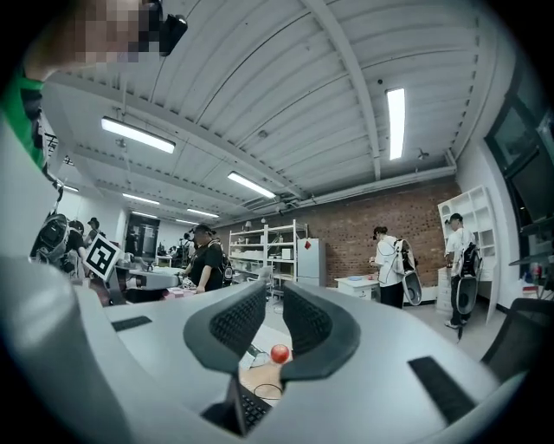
Query: Depth ordering question: point (326, 251) in front of point (291, 152) relative to the camera? Answer yes or no.
Result: No
Query: Which is nearer in depth, point (341, 173) or point (229, 220)?
Result: Should be point (341, 173).
Query: How far apart, point to point, are point (229, 220) and point (326, 251) (metres)?
Result: Roughly 4.23 m.
Query: What's the depth of point (376, 166) in this frame (metres)?
Result: Its depth is about 2.03 m.
Query: How far off is point (234, 255) from whoever took this picture (metres)?
Result: Maybe 4.81 m.
Query: What's the depth to point (340, 183) (metres)?
Result: Close to 3.14 m.
Query: Measure point (234, 255) to point (291, 152), straight line. Answer in metres.
Result: Roughly 4.13 m.
